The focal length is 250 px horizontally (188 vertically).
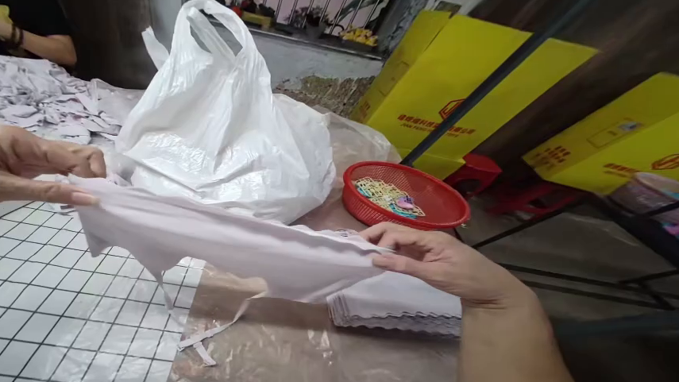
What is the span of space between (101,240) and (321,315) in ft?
1.278

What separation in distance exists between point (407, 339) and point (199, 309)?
374 millimetres

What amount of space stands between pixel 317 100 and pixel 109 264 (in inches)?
78.61

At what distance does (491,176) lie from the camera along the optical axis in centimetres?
253.2

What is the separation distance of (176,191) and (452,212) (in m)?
0.692

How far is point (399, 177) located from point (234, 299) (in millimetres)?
834

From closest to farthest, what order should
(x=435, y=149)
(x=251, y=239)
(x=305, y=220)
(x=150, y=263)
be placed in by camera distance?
(x=251, y=239)
(x=150, y=263)
(x=305, y=220)
(x=435, y=149)

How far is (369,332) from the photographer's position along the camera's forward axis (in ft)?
1.444

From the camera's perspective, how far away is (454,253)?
0.888ft

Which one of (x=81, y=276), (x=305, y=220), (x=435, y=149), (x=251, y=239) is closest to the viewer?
(x=251, y=239)

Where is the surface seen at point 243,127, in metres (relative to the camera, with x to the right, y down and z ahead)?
(-0.158, -0.146, 0.433)

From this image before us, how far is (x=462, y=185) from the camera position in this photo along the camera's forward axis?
8.764 feet

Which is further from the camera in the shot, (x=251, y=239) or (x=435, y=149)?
(x=435, y=149)

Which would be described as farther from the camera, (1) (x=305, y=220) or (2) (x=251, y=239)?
(1) (x=305, y=220)

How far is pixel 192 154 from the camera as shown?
0.396m

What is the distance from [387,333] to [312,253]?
0.360m

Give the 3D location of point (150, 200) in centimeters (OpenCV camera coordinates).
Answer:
(-13.6, 0.5, 15.9)

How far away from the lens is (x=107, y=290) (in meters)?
0.277

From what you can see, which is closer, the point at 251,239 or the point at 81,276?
the point at 251,239

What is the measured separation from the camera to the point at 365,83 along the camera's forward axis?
6.652 feet

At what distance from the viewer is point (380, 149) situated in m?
0.883

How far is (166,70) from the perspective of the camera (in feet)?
1.088

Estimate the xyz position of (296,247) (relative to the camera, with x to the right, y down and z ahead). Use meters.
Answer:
(-0.034, 0.066, 0.224)
